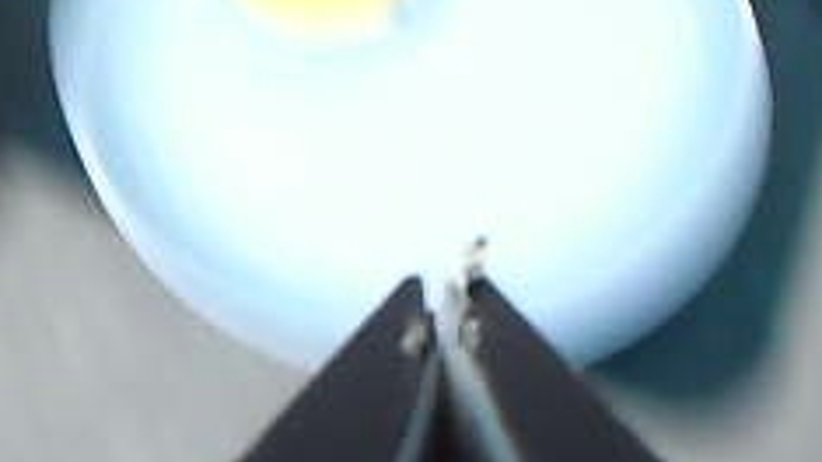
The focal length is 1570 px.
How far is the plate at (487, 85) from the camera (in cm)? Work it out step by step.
Physical size ≈ 19.6 cm
Edge pixels: (50, 54), (757, 45)
Apparent size = sqrt((757 - 50)^2 + (54 - 45)^2) = 707 px
Distance from the camera = focal length * physical size / apparent size = 1570 * 19.6 / 707 = 43.5 cm
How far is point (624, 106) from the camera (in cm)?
45.4
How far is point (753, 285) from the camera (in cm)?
43.4
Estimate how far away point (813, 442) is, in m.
0.418
